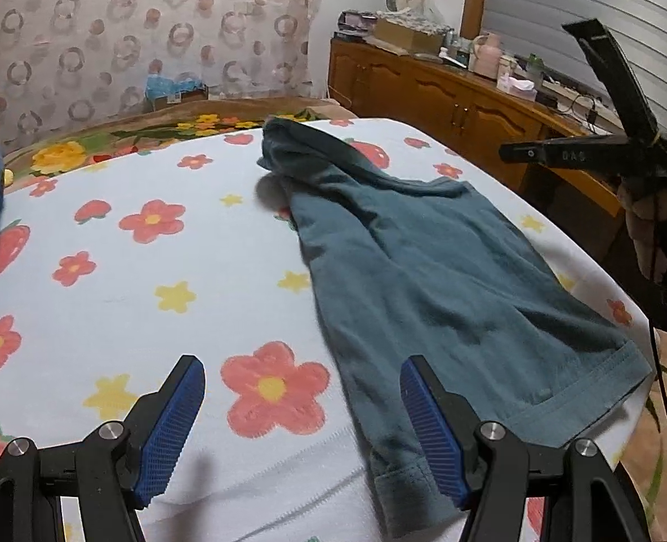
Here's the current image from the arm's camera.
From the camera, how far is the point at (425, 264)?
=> Roughly 22.5 cm from the viewpoint.
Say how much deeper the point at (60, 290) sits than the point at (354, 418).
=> My estimate is 2.4 cm.
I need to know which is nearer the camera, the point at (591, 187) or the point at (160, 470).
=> The point at (160, 470) is the nearer one.
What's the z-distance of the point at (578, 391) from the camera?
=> Depth: 17.3 cm.
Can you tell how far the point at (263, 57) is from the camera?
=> Somewhere near 174.0 cm.
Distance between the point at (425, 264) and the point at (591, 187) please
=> It's about 115.2 cm.
